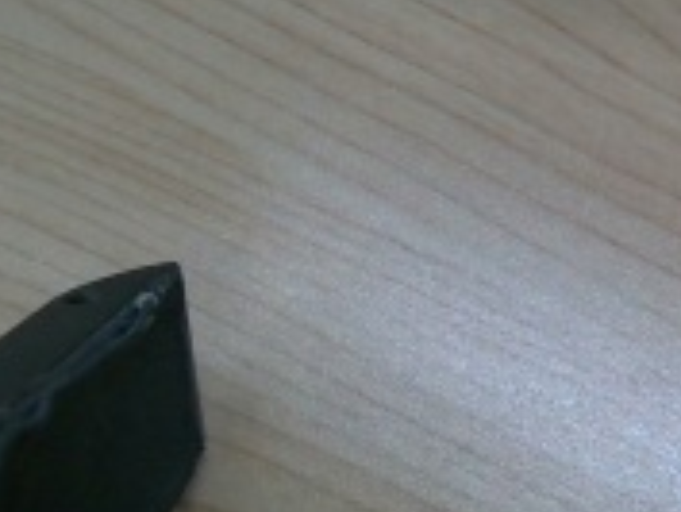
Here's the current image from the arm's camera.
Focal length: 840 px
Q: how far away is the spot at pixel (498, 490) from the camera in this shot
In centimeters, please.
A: 9.4 cm
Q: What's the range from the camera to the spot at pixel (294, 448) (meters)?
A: 0.102 m
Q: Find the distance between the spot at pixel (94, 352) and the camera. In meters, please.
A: 0.074 m
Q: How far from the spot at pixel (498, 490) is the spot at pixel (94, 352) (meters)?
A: 0.047 m
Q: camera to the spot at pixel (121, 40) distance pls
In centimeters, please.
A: 13.5 cm
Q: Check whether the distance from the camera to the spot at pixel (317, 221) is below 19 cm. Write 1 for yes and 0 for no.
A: 1
